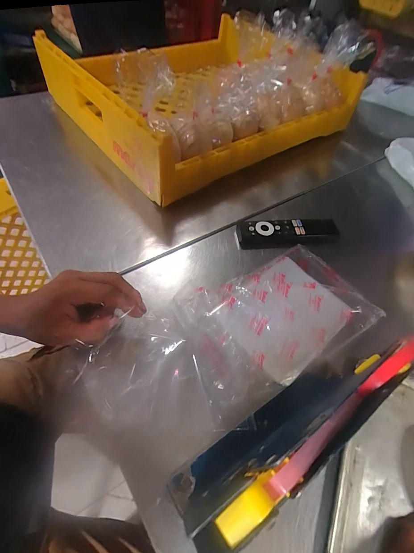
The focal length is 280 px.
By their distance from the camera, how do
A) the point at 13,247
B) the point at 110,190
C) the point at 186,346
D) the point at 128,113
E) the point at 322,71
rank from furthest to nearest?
the point at 13,247, the point at 322,71, the point at 110,190, the point at 128,113, the point at 186,346

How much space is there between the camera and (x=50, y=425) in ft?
1.496

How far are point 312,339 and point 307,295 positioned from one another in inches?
2.53

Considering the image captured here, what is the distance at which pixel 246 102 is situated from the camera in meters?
0.458

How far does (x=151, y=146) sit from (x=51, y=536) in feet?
1.857

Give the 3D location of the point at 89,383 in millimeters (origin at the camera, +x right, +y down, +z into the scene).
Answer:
(-132, 120, 313)

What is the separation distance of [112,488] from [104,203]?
0.833 meters

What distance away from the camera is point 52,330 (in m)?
0.289

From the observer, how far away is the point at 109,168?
0.536m

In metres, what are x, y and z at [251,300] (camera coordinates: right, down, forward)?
(0.054, 0.029, 0.334)

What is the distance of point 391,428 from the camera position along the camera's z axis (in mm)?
296

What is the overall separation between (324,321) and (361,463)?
15.2 centimetres

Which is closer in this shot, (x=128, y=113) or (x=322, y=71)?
(x=128, y=113)

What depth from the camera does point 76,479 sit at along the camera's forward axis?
82.7 centimetres

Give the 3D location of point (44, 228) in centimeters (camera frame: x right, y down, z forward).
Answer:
(-24.5, -7.3, 41.8)

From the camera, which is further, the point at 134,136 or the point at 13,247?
the point at 13,247

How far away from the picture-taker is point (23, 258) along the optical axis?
917mm

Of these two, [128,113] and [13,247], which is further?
[13,247]

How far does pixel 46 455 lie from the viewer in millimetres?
423

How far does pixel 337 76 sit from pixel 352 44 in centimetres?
5.5

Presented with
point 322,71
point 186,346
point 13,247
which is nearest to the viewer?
point 186,346

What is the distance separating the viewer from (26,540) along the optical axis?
1.164ft

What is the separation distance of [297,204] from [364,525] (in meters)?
0.453
